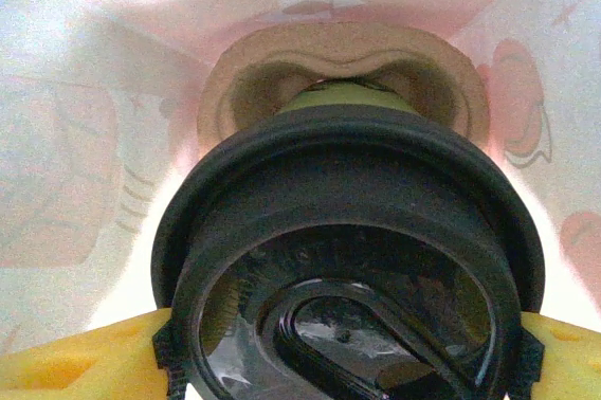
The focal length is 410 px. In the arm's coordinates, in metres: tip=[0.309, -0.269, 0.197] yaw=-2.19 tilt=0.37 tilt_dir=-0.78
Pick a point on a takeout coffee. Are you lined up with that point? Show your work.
Takeout coffee: pixel (349, 247)
Going straight down, the gripper lands at: (344, 332)
Error right in the picture ≈ 0.000 m
Error up in the picture ≈ 0.024 m
Picture right, in the arm's axes = (cos(yaw), sin(yaw)) = (cos(-2.19), sin(-2.19)) = (-0.580, -0.814)
Picture up, in the arm's axes = (-sin(yaw), cos(yaw)) = (0.814, -0.580)
Move = error right · picture right + error up · picture up = 0.000 · (-0.580, -0.814) + 0.024 · (0.814, -0.580) = (0.020, -0.014) m
Goal = tip + move = (0.309, -0.269) + (0.020, -0.014) = (0.329, -0.283) m
Distance to move = √(0.020² + (-0.014)²) = 0.024 m
Lined up (within 0.02 m)? 0.024 ≥ 0.02, so no
